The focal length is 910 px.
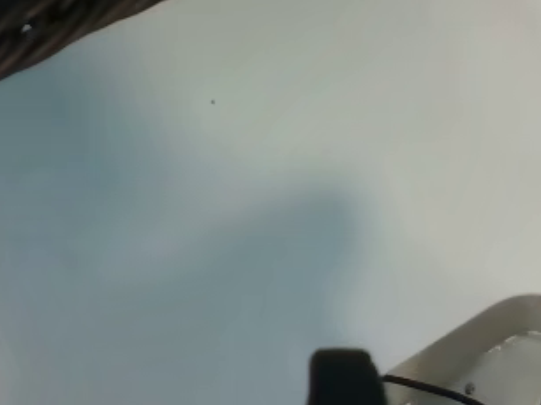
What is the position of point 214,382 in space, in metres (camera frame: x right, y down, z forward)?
(-0.019, 0.060, 0.314)

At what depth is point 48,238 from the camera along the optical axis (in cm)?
28.5

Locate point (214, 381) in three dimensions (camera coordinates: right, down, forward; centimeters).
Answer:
(-1.9, 5.9, 31.3)

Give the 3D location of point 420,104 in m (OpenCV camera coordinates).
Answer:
(0.055, -0.036, 0.335)

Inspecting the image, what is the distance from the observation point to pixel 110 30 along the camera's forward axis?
0.28 m

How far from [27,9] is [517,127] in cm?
21.0

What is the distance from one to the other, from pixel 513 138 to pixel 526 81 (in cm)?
2.2

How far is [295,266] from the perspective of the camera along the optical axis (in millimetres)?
321

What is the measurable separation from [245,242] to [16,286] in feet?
0.25

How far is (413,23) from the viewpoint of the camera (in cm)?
33.0

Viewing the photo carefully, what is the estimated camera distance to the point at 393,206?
33.5 centimetres

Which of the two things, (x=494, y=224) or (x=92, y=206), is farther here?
(x=494, y=224)

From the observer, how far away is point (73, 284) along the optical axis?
0.29 m

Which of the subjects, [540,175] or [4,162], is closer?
[4,162]

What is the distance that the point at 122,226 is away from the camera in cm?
29.4

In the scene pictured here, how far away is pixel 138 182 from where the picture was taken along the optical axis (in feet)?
0.97

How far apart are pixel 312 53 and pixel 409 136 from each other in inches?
1.94

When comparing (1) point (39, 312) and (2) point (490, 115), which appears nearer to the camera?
(1) point (39, 312)

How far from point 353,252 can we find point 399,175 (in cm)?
3.3

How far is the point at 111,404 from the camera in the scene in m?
0.30

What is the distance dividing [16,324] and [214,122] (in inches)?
3.50
